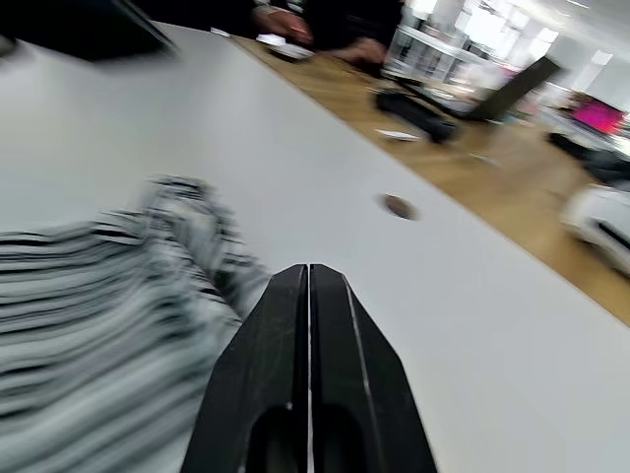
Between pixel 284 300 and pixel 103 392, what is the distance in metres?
0.128

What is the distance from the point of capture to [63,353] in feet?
0.492

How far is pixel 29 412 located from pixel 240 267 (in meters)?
0.127

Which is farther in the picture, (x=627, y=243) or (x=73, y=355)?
(x=627, y=243)

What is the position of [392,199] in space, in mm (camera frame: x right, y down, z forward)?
(105, -71, 394)

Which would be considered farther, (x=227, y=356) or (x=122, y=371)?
(x=122, y=371)

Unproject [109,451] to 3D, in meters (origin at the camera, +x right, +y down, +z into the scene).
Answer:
(-0.088, 0.086, 0.129)

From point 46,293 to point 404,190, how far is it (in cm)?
39.5

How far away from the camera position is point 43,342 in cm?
15.0

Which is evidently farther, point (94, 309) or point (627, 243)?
point (627, 243)

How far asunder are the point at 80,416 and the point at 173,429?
0.136 ft

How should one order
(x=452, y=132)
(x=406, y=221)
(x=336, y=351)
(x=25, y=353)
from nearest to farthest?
(x=336, y=351)
(x=25, y=353)
(x=406, y=221)
(x=452, y=132)

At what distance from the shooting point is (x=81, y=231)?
200 mm

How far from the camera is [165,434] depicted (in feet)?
0.460

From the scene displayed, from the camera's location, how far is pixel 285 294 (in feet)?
0.256

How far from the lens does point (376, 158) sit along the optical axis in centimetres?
48.1

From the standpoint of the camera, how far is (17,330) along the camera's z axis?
149 mm

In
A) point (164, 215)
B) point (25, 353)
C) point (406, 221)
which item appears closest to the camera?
point (25, 353)

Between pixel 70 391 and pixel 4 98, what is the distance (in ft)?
1.075

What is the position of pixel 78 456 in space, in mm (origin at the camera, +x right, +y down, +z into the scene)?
(-99, 86, 125)

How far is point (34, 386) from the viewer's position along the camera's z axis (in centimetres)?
13.6

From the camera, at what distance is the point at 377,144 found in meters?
0.547
